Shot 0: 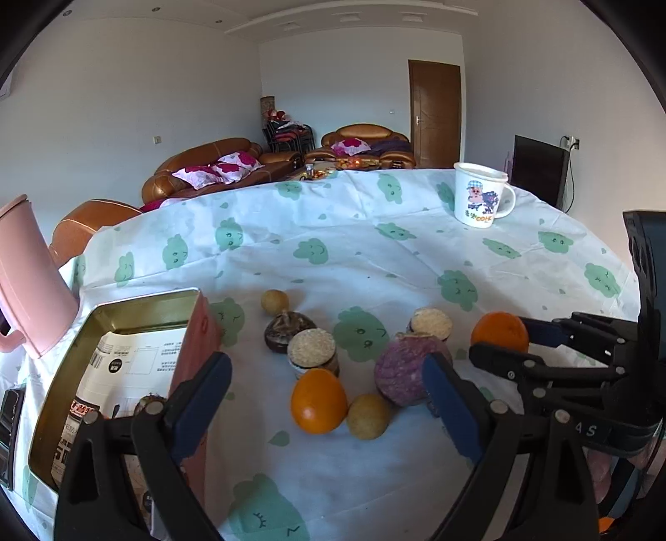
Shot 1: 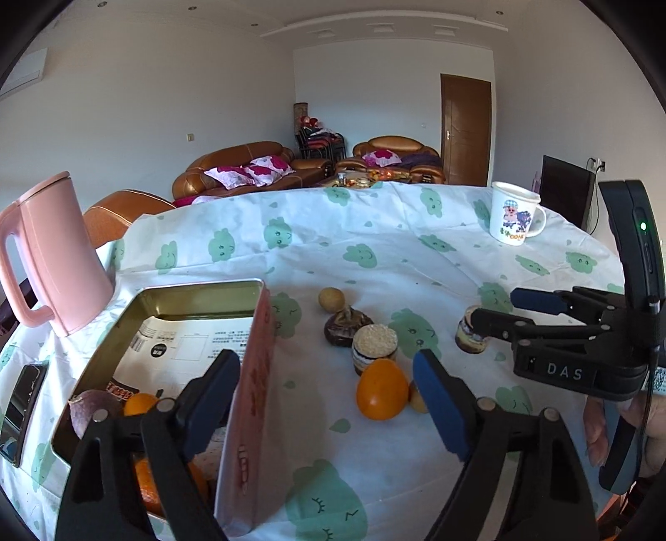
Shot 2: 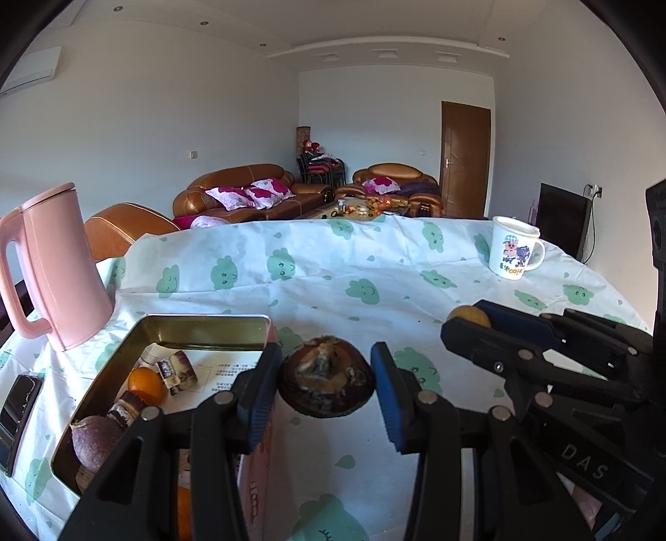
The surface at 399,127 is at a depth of three hundred sixty centimetres.
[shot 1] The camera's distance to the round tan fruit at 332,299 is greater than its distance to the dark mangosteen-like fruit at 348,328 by four centimetres.
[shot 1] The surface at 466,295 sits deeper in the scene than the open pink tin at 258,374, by nine centimetres.
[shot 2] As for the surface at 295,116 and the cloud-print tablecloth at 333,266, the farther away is the surface at 295,116.
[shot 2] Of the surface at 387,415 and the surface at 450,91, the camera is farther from the surface at 450,91.
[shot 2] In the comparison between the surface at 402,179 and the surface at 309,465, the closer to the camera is the surface at 309,465.
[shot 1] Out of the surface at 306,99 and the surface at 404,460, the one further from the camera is the surface at 306,99.
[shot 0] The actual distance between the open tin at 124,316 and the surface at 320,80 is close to four hundred sixty-six centimetres.
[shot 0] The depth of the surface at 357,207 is forty-one centimetres.
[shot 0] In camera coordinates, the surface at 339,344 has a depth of twenty centimetres.
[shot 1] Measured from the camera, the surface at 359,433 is fifteen centimetres away.
